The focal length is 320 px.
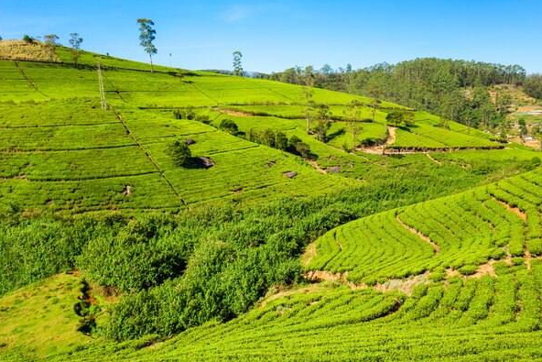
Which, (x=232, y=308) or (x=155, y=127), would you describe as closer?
(x=232, y=308)

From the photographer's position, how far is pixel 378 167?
75.8m

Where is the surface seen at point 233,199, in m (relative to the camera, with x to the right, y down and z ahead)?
(-6.71, 3.34, 57.93)

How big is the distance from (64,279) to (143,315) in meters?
17.9

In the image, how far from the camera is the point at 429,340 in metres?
18.0

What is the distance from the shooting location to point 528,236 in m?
29.0

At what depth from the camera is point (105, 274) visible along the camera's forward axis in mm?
36906

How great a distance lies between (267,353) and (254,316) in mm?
8134

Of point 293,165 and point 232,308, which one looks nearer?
point 232,308

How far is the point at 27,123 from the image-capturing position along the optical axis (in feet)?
232

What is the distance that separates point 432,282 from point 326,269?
11630 mm

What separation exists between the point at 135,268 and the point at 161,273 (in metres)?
2.88

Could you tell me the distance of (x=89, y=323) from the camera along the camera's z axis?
33.0 metres

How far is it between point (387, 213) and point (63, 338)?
139 feet

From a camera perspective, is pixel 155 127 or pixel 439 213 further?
pixel 155 127

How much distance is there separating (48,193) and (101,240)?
1959 centimetres

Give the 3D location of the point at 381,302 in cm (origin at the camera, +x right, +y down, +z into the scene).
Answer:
(860, 948, 2464)

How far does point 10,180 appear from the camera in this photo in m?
55.7

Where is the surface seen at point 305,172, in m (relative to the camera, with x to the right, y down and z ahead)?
(7.54, -1.79, 69.30)

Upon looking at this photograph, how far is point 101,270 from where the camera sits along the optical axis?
37.5 m

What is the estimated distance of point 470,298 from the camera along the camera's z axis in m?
22.4

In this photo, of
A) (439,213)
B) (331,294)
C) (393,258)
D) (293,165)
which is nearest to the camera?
(331,294)

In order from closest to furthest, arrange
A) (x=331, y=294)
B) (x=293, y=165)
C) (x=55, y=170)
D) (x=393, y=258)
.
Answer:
(x=331, y=294) → (x=393, y=258) → (x=55, y=170) → (x=293, y=165)
